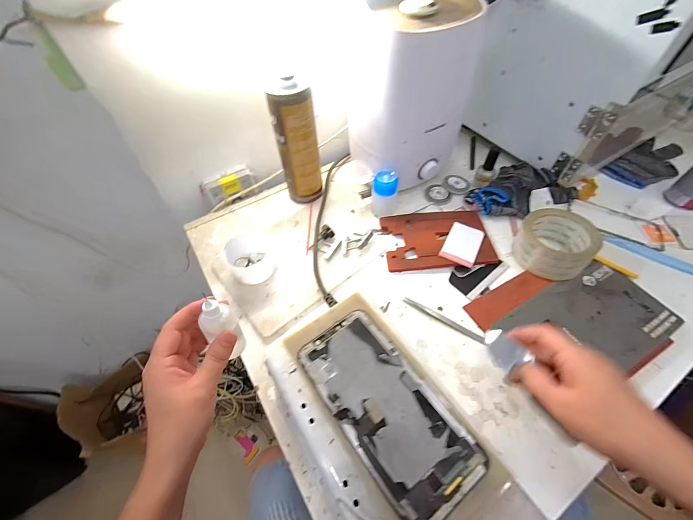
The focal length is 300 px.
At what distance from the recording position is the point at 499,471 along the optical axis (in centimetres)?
19.3

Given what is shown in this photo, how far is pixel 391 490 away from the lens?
189 millimetres

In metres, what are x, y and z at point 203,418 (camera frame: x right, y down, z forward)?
(-0.128, 0.142, 0.270)

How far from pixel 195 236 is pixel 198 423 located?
337 mm

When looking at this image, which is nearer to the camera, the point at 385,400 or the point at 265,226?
the point at 385,400

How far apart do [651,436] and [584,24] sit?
1.613 feet

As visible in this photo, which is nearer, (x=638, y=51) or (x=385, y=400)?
(x=385, y=400)

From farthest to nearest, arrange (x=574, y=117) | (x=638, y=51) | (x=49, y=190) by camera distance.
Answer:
(x=49, y=190), (x=574, y=117), (x=638, y=51)

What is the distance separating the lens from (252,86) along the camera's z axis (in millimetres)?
475

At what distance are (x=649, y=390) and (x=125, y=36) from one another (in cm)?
73.6

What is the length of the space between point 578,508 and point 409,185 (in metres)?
0.571

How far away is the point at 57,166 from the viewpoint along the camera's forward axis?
1.794ft

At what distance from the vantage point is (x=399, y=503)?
18.5 centimetres

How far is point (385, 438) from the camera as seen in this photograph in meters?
0.207

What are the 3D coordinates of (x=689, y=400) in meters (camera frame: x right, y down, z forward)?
(0.992, 0.406, 0.872)

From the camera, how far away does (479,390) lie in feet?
1.188

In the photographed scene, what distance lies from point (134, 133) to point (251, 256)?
9.48 inches

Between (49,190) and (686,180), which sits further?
(49,190)

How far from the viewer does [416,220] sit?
50.9 centimetres

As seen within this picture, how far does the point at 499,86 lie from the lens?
1.765ft

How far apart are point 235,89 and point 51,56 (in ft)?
0.680

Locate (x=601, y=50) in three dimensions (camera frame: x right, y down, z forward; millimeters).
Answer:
(339, -279, 402)

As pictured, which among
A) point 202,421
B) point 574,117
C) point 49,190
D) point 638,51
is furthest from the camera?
point 49,190
